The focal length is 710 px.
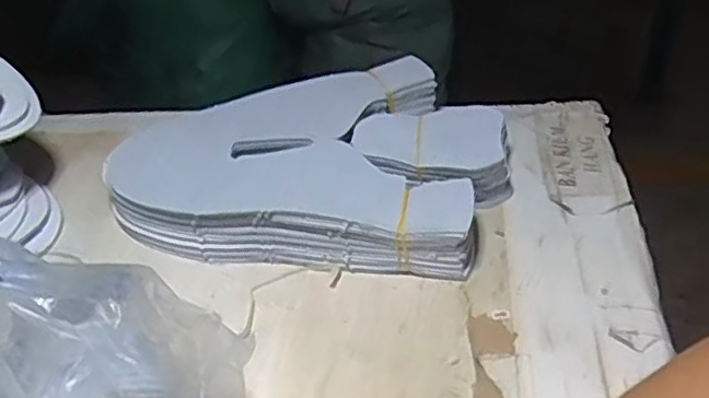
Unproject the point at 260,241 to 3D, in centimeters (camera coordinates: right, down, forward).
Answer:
(-6.4, 2.9, 48.8)

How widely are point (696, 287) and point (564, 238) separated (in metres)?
1.179

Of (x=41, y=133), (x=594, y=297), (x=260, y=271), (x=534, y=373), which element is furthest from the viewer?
(x=41, y=133)

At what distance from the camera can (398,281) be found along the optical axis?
0.472 meters

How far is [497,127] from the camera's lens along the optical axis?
1.811ft

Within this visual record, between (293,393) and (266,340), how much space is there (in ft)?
0.149

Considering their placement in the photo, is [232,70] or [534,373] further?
[232,70]

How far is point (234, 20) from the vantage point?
192.9 centimetres

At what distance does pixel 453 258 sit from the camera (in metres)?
0.458

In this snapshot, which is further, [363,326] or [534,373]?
[363,326]

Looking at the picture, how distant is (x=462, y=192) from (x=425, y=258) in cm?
5.2

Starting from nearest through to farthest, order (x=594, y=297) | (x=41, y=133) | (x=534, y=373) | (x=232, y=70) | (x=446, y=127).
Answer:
(x=534, y=373), (x=594, y=297), (x=446, y=127), (x=41, y=133), (x=232, y=70)

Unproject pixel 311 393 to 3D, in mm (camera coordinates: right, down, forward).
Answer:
(-24, 110, 401)

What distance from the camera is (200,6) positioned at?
1.877 metres

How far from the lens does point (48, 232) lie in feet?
1.791

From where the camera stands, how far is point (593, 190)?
20.89 inches

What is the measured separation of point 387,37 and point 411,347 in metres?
1.612

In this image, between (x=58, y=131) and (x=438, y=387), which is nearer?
(x=438, y=387)

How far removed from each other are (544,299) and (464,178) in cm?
9.6

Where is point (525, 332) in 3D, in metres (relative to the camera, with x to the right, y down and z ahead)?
(0.102, 0.080, 0.424)

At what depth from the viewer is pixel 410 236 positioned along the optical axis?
45.5 centimetres

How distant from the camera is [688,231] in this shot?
62.77 inches

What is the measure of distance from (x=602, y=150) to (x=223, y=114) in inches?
12.27
